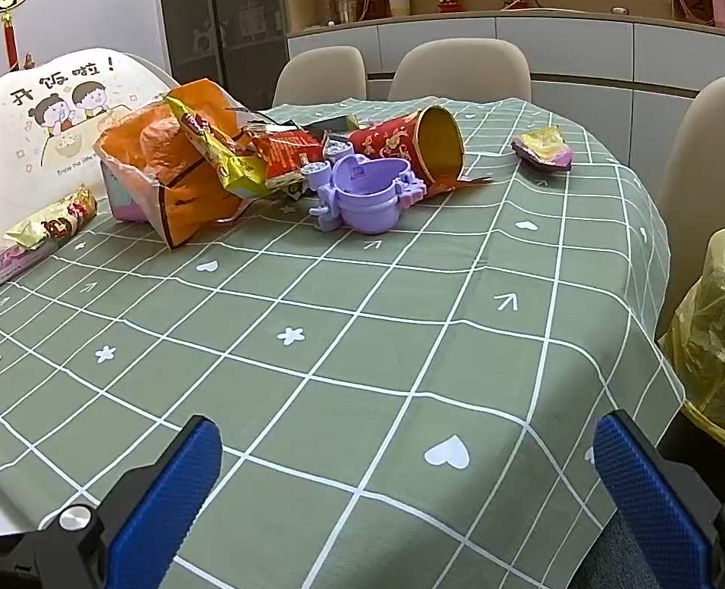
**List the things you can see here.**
Table, tablecloth, chairs, orange bag, snack packets, red tube, purple plastic object, cabinets, gripper fingers

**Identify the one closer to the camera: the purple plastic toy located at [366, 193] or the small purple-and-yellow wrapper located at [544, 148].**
purple plastic toy

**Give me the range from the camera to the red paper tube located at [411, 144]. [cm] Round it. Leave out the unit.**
33

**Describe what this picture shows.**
A gripper's two blue-padded fingers reach over a table with a green checked cloth, where snack packets, an orange bag, a red tube and a purple plastic object lie near the far side, with chairs behind.

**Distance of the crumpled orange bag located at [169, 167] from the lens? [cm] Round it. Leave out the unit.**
33

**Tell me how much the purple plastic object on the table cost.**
I can't tell its price from a photo.

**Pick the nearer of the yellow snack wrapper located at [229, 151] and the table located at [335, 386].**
table

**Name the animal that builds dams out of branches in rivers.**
The beaver

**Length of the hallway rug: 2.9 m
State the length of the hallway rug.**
2.9 m

